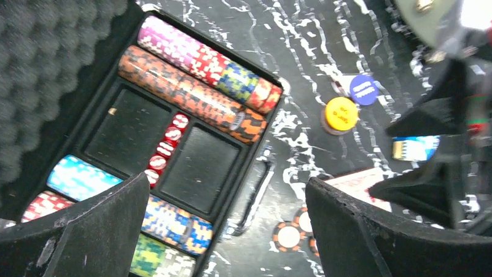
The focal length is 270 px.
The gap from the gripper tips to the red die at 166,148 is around 177 millimeters.
